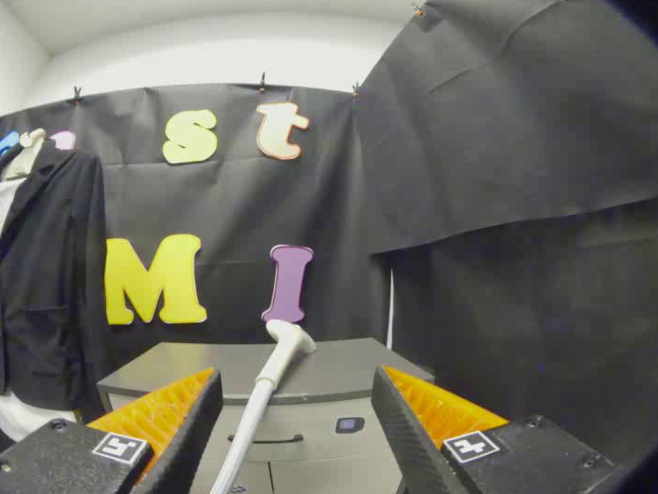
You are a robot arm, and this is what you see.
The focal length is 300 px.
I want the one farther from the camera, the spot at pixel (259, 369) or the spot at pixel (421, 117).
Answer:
That's the spot at pixel (421, 117).
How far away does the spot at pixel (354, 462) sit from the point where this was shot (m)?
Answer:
It's about 0.395 m away.
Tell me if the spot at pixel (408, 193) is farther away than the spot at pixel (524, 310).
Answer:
yes
